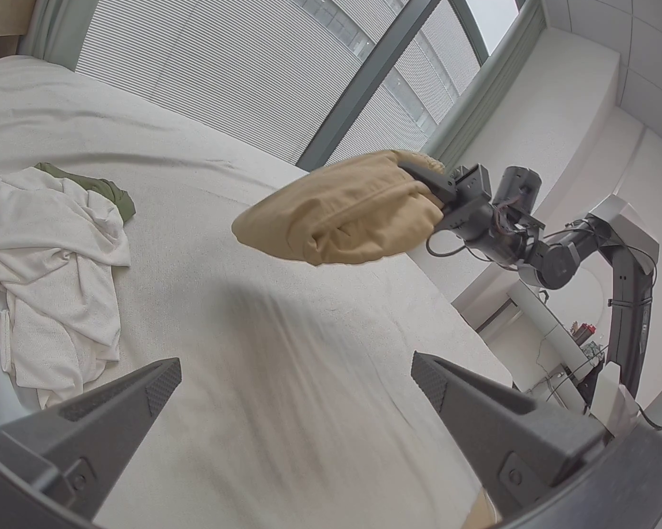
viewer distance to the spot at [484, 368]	790 millimeters
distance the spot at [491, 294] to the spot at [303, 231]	2557 millimeters
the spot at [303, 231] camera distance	196 millimeters
